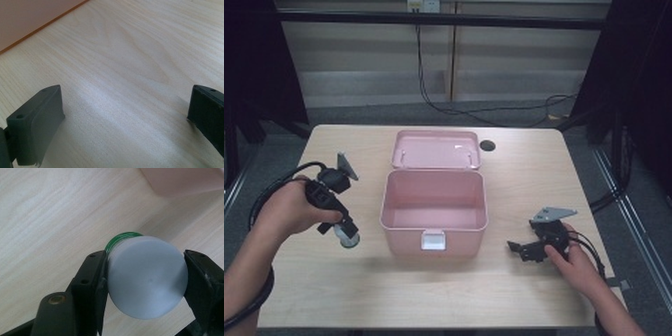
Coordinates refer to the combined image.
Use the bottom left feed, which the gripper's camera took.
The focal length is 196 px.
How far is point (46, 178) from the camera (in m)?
0.198
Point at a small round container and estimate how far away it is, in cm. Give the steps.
Position in the image: (146, 277)
Edge pixels: (145, 235), (149, 318)
Span in the image = sqrt((149 - 145)**2 + (318 - 235)**2) = 83 px
Real span ~ 4.0 cm
Depth = focal length * real span / span in the image = 196 * 4.0 / 83 = 9.4 cm
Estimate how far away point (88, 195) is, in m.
0.209
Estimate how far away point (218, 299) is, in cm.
7.3
